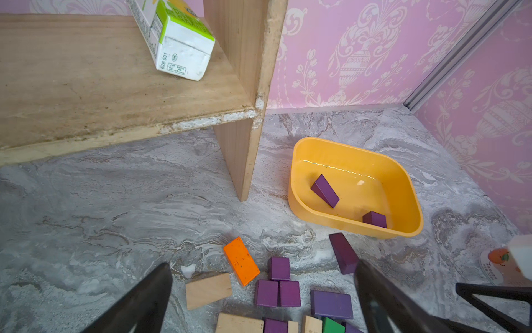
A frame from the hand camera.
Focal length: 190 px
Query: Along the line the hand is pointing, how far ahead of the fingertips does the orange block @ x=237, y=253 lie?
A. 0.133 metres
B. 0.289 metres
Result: A
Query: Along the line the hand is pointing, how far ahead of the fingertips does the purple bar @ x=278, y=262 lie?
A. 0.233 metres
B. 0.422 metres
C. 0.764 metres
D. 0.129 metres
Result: D
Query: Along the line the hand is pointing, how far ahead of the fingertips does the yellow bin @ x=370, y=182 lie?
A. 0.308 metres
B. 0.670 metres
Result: A
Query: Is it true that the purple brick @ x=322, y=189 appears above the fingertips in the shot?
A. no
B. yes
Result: B
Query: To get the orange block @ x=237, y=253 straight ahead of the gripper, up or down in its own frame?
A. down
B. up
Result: A
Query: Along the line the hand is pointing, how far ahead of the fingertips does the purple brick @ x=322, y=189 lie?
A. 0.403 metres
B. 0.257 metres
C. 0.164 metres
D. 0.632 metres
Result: B
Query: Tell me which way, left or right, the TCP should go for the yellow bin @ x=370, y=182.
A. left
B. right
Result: B
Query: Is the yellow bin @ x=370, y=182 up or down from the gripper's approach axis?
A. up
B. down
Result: B
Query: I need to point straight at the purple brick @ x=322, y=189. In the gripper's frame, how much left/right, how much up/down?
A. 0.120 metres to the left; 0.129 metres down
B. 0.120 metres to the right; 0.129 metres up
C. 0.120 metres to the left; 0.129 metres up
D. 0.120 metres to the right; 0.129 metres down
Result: D
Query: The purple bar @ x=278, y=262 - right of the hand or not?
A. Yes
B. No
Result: A
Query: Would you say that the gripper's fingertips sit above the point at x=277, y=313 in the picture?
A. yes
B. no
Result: A
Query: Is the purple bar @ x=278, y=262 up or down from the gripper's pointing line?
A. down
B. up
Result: A
